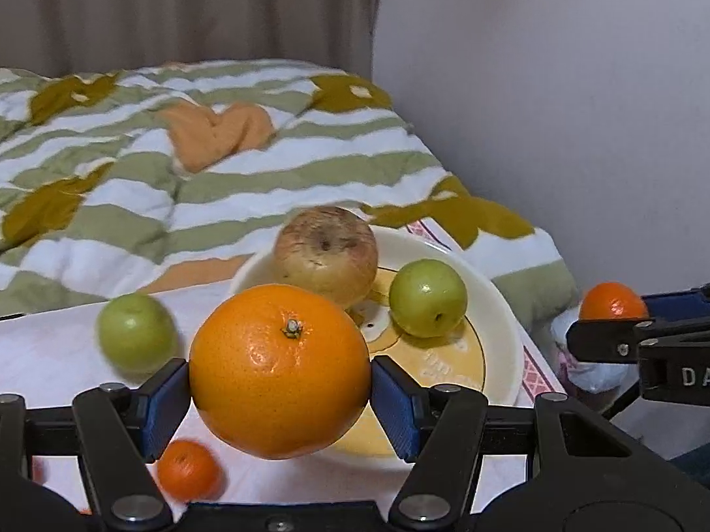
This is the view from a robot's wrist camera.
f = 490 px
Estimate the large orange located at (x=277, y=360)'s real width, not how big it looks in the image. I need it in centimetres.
About 5.2 centimetres

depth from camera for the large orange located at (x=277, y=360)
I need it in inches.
About 5.0 inches

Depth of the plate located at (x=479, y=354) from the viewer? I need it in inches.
About 12.6 inches

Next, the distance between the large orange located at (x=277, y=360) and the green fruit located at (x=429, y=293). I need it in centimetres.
About 20.7 centimetres

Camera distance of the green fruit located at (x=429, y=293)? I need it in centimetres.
About 30.9 centimetres

